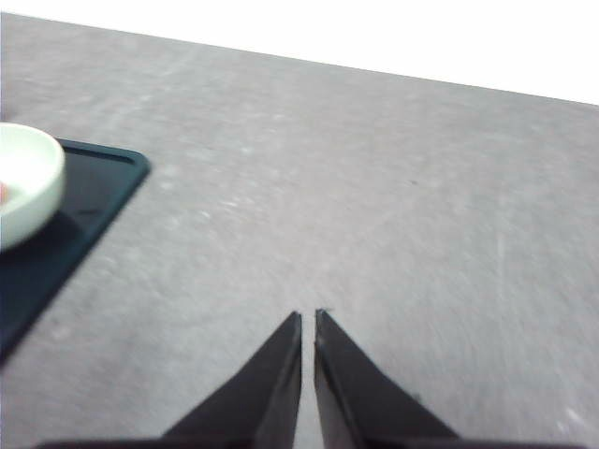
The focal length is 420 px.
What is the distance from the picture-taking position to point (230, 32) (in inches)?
26.34

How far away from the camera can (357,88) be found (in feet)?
2.047

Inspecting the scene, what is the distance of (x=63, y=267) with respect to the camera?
1.037 ft

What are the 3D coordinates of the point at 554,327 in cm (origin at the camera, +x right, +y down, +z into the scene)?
(19.3, 8.2, 33.2)

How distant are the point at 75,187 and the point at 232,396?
1.228 ft

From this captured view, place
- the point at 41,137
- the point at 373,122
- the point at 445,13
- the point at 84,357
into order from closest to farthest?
the point at 84,357 → the point at 41,137 → the point at 373,122 → the point at 445,13

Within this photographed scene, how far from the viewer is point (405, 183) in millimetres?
457

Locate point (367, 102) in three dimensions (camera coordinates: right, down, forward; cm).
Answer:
(8.4, -16.9, 59.2)

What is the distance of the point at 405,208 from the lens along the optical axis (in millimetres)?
424

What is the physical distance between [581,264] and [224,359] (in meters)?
0.330

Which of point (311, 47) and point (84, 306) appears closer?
point (84, 306)

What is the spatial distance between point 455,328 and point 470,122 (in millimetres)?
357

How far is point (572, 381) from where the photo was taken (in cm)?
29.8

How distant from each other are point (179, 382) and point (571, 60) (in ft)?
2.239

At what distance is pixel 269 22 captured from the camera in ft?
2.136

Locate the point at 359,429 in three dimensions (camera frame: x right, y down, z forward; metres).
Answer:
(0.008, 0.033, 0.069)

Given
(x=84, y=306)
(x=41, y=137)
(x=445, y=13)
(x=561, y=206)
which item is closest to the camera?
(x=84, y=306)

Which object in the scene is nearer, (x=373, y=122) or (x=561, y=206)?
(x=561, y=206)

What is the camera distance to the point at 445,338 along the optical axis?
1.032 feet

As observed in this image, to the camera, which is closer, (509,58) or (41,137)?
(41,137)

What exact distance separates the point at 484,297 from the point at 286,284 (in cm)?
16.2

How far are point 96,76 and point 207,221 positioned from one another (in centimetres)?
32.4

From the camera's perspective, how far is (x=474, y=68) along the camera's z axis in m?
0.654
